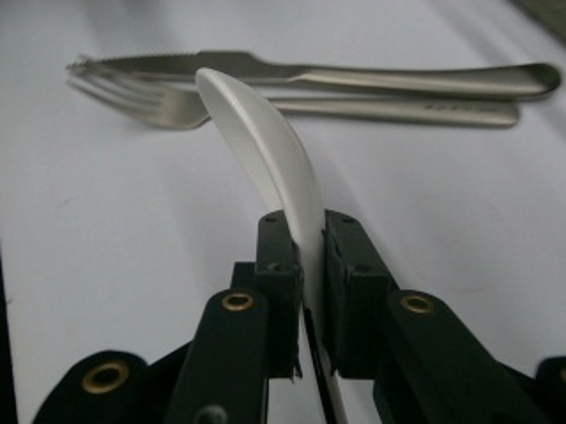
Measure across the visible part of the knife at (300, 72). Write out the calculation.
Actual span ≈ 21.3 cm
Endpoints: (105, 65), (559, 83)
Apparent span = √((559 - 105)² + (83 - 65)²) = 454 px
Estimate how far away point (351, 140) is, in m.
0.165
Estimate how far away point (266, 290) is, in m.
0.074
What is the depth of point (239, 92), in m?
0.117
